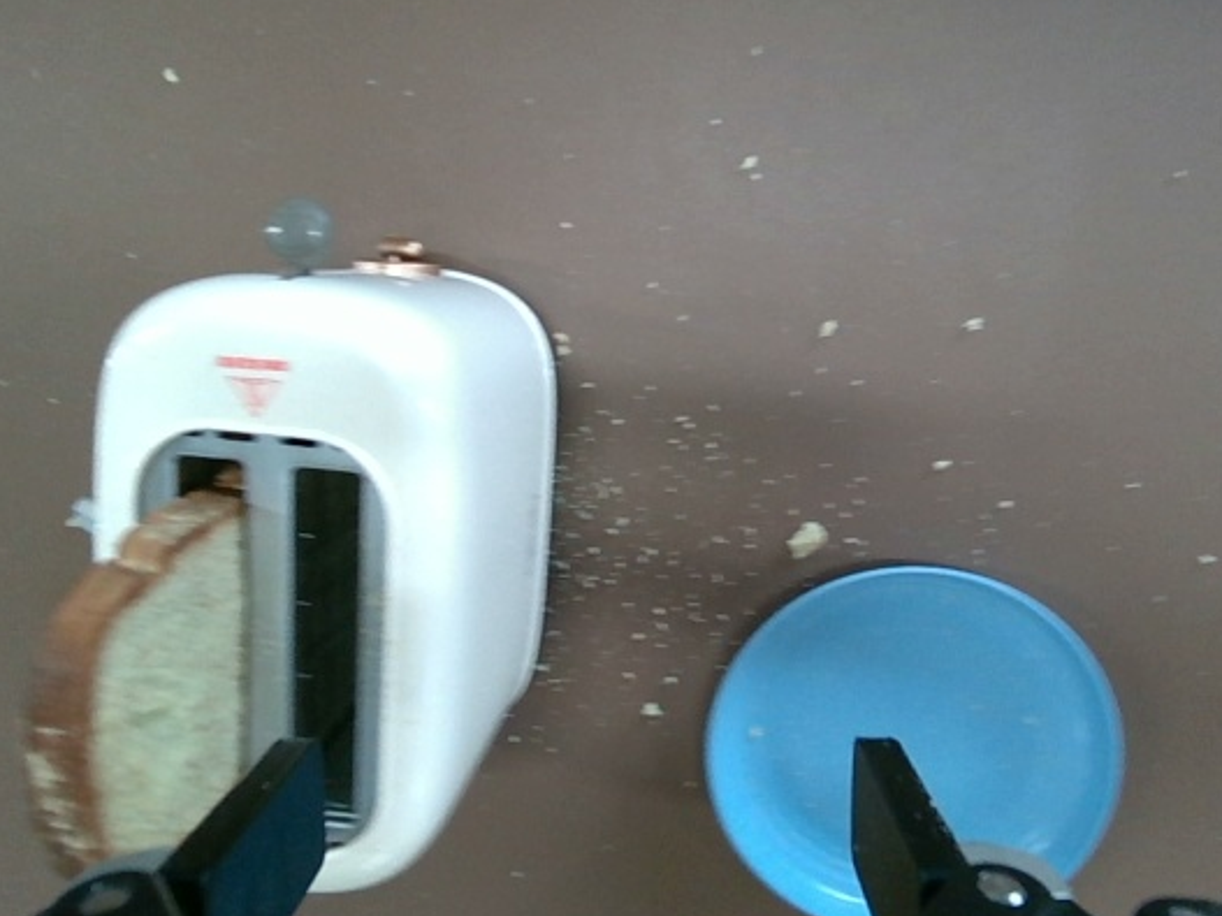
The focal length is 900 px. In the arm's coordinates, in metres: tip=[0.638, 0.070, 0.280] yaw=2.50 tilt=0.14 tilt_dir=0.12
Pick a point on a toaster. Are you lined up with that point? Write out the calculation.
Toaster: pixel (374, 397)
Where the gripper would land: (683, 438)
Error right in the image ≈ -0.090 m
Error up in the image ≈ 0.048 m
Image right, in the arm's axes = (cos(yaw), sin(yaw)) = (cos(2.50), sin(2.50)) = (-0.801, 0.598)
Image up, in the arm's axes = (-sin(yaw), cos(yaw)) = (-0.598, -0.801)
Move = error right · image right + error up · image up = -0.090 · (-0.801, 0.598) + 0.048 · (-0.598, -0.801) = (0.043, -0.092) m
Target = tip + move = (0.638, 0.070) + (0.043, -0.092) = (0.681, -0.022) m
Length of the move = √(0.043² + (-0.092)²) = 0.102 m
Lined up (within 0.02 m)? 0.102 ≥ 0.02, so no
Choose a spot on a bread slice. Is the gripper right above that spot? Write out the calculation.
Bread slice: pixel (133, 733)
Where the gripper would land: (683, 438)
Error right in the image ≈ -0.145 m
Error up in the image ≈ -0.040 m
Image right, in the arm's axes = (cos(yaw), sin(yaw)) = (cos(2.50), sin(2.50)) = (-0.801, 0.598)
Image up, in the arm's axes = (-sin(yaw), cos(yaw)) = (-0.598, -0.801)
Move = error right · image right + error up · image up = -0.145 · (-0.801, 0.598) + (-0.040) · (-0.598, -0.801) = (0.140, -0.055) m
Target = tip + move = (0.638, 0.070) + (0.140, -0.055) = (0.778, 0.015) m
Length of the move = √(0.140² + (-0.055)²) = 0.150 m
Lined up (within 0.02 m)? 0.150 ≥ 0.02, so no
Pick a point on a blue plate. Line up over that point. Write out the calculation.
Blue plate: pixel (930, 657)
Where the gripper would land: (683, 438)
Error right in the image ≈ 0.121 m
Error up in the image ≈ -0.109 m
Image right, in the arm's axes = (cos(yaw), sin(yaw)) = (cos(2.50), sin(2.50)) = (-0.801, 0.598)
Image up, in the arm's axes = (-sin(yaw), cos(yaw)) = (-0.598, -0.801)
Move = error right · image right + error up · image up = 0.121 · (-0.801, 0.598) + (-0.109) · (-0.598, -0.801) = (-0.032, 0.160) m
Target = tip + move = (0.638, 0.070) + (-0.032, 0.160) = (0.606, 0.230) m
Length of the move = √((-0.032)² + 0.160²) = 0.163 m
Lined up before moving (within 0.02 m)? 0.163 ≥ 0.02, so no
